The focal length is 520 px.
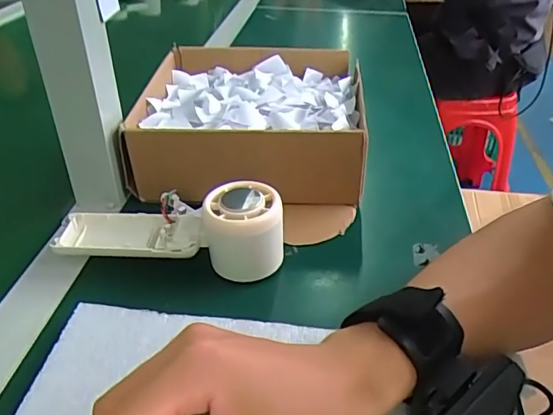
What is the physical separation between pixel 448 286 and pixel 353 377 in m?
0.102

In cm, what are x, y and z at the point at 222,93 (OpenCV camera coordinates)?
(-5.3, -11.0, 50.0)

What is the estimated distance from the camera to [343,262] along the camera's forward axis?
15.90 inches

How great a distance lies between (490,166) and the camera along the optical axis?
5.661 feet

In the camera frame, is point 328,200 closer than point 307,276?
No

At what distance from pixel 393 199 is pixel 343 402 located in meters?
0.284

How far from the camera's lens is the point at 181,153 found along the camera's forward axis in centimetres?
42.2

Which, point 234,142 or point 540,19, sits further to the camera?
point 540,19

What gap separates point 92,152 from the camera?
42.3 cm

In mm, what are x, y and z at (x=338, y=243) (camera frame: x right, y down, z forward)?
(50, 29, 412)

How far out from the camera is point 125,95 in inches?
60.58

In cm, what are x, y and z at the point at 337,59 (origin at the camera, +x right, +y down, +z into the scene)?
(6.8, -16.6, 57.7)

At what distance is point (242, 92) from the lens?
1.619 ft

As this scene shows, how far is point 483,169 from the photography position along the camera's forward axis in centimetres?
176.1

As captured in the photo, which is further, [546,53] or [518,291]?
[546,53]

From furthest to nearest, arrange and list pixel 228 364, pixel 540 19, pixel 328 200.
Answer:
1. pixel 540 19
2. pixel 328 200
3. pixel 228 364

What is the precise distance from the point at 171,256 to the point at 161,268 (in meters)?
0.014

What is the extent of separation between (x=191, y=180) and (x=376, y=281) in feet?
0.572

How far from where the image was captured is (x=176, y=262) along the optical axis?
37.5 centimetres

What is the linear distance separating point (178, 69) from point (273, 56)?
0.342 feet

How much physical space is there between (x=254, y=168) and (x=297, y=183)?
0.038 m

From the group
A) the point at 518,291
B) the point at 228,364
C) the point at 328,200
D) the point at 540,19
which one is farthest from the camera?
the point at 540,19

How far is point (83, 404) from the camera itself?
0.926ft
